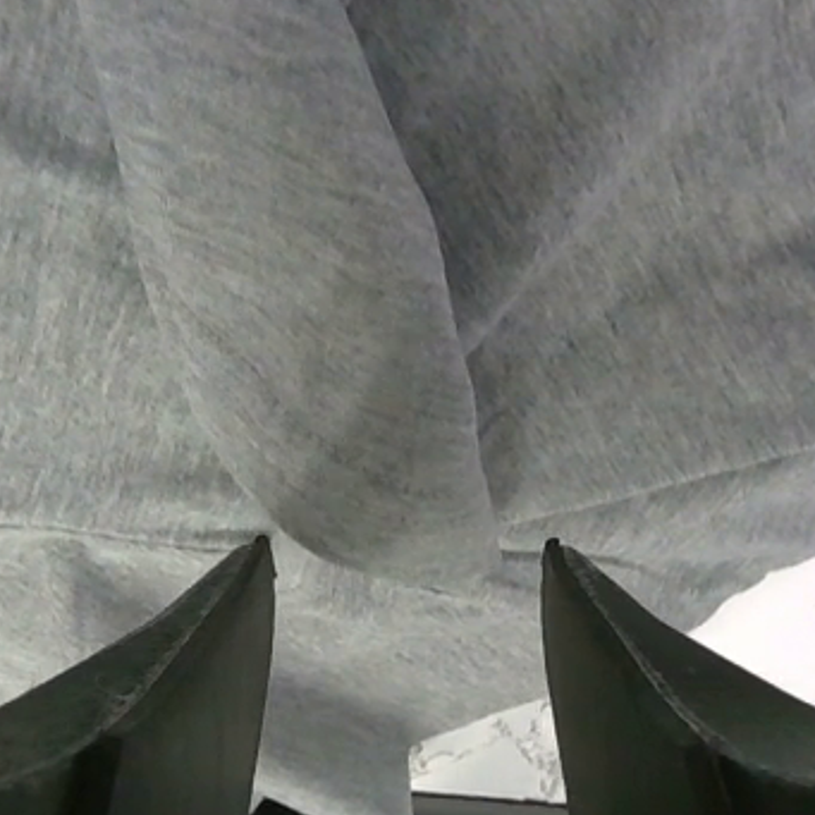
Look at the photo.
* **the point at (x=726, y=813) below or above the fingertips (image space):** below
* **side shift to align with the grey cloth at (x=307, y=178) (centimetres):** left: 1.3
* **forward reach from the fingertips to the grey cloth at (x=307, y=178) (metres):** 0.031
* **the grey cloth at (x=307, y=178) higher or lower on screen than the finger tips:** higher
